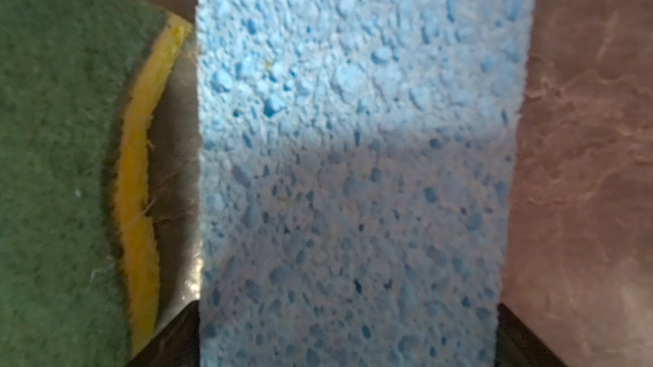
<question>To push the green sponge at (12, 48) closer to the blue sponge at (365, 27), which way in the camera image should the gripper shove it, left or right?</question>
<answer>right</answer>
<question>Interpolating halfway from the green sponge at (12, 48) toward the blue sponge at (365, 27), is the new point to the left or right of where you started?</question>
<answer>right</answer>
